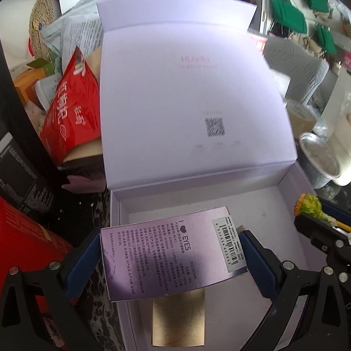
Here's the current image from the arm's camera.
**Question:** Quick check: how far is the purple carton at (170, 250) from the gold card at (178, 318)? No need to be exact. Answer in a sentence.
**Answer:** The actual distance between the purple carton at (170, 250) and the gold card at (178, 318) is close to 69 mm.

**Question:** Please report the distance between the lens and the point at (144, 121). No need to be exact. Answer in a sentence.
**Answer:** The picture puts the point at (144, 121) at a depth of 150 mm.

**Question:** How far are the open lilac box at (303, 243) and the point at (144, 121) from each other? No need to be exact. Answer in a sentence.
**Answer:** The actual distance between the open lilac box at (303, 243) and the point at (144, 121) is close to 240 mm.

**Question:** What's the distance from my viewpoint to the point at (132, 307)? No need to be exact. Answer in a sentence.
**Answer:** The point at (132, 307) is at a depth of 108 mm.

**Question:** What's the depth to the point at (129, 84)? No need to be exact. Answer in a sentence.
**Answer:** The point at (129, 84) is at a depth of 149 mm.

